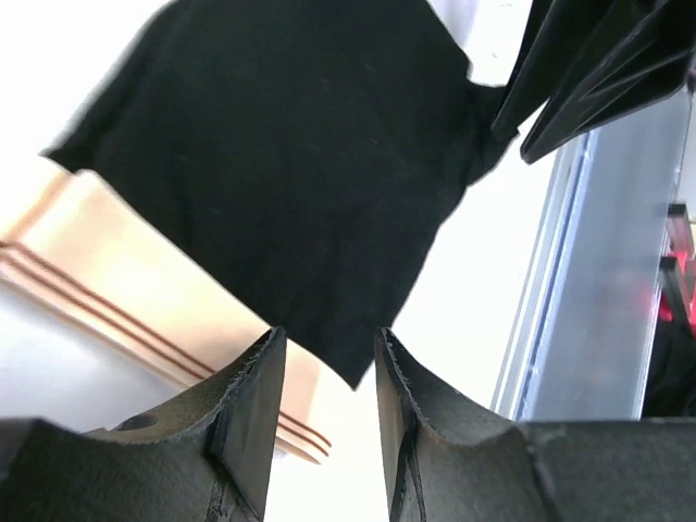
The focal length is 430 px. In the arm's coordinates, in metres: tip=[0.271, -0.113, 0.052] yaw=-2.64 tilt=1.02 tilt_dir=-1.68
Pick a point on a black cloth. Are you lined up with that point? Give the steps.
Black cloth: pixel (300, 140)
Spot straight below the gripper: (265, 317)
Gap right in the picture ~ 0.018 m
Gap up in the picture ~ 0.076 m
Picture right, in the arm's axes = (cos(yaw), sin(yaw)) = (cos(-2.64), sin(-2.64)) = (-0.877, -0.481)
Picture up, in the arm's axes = (-sin(yaw), cos(yaw)) = (0.481, -0.877)
Move = gap right * picture right + gap up * picture up = 0.018 * (-0.877, -0.481) + 0.076 * (0.481, -0.877) = (0.021, -0.075) m
Goal = tip + move = (0.271, -0.113) + (0.021, -0.075) = (0.292, -0.188) m
Length of the move = sqrt(0.021**2 + (-0.075)**2) = 0.078 m
Lined up (within 0.02 m)? 0.078 >= 0.02, so no
